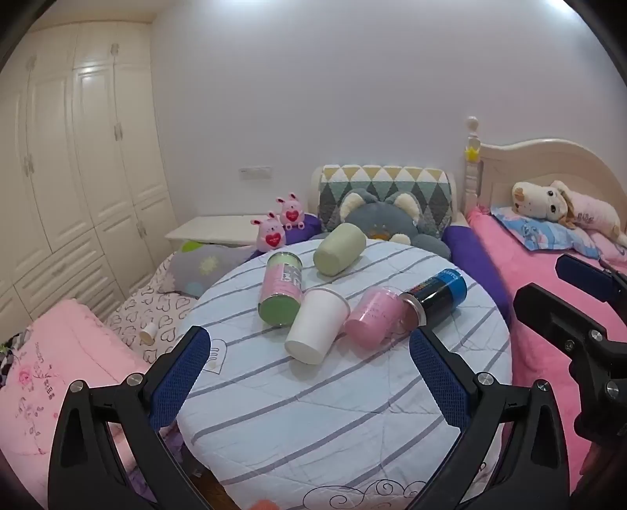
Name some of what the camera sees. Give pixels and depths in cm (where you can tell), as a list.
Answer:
- white cup (316, 325): 29.0 cm
- worktop (314, 432): 20.8 cm
- green cup (339, 248): 45.5 cm
- wardrobe (78, 157)
- pink cup (372, 318): 29.0 cm
- dark can (439, 295): 30.0 cm

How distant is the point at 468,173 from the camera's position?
99.0cm

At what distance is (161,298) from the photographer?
1160 mm

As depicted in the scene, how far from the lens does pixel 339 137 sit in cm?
118.6

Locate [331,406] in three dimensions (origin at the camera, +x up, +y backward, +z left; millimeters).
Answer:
(-168, -236, -27)

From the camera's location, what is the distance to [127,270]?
58.57 inches

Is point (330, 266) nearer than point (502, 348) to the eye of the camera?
No

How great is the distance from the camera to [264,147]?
1355 mm

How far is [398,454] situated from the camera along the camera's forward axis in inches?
6.60

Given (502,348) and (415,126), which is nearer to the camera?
(502,348)

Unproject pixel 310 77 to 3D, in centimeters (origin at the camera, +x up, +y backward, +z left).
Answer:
(98.9, -105.2, -1.4)

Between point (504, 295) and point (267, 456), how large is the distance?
0.72m

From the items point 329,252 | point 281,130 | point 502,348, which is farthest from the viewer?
point 281,130

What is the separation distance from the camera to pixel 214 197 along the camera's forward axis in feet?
5.46

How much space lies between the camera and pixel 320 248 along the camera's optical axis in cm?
45.7

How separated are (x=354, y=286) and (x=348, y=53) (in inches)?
48.48

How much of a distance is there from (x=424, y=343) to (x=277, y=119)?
144.2 centimetres

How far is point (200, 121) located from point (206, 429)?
69.90 inches
